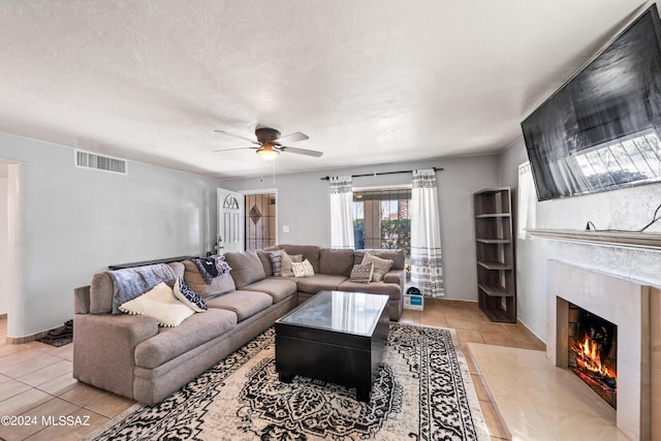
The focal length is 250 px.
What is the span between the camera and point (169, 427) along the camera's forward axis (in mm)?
1638

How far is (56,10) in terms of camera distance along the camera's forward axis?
1.24 m

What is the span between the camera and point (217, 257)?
3.41 m

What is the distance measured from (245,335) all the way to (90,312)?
1332mm

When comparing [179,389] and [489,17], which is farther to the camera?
[179,389]

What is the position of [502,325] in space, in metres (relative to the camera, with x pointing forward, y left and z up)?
(3.29, -2.23, -1.37)

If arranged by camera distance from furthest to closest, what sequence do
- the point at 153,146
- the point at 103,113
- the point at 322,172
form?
the point at 322,172 > the point at 153,146 > the point at 103,113

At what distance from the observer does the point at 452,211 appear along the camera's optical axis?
4230 millimetres

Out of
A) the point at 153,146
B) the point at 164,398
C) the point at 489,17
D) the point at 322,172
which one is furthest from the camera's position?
the point at 322,172

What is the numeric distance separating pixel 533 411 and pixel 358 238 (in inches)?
139

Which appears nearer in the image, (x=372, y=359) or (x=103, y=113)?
(x=372, y=359)

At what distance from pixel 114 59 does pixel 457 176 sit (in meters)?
4.35

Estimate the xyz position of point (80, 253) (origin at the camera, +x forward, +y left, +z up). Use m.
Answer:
(3.47, 3.43, -0.45)

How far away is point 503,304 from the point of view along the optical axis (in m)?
3.80

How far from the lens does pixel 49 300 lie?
3.18 metres

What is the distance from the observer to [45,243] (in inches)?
124

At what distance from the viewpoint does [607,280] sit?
1672 millimetres

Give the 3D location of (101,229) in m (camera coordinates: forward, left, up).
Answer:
(3.72, 3.37, -0.14)

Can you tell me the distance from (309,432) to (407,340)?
163cm

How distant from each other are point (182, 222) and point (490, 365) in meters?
5.30

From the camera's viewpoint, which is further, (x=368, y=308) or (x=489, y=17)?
(x=368, y=308)

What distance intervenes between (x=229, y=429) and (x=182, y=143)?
3123 mm

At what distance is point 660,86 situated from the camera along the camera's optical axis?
1.19 meters
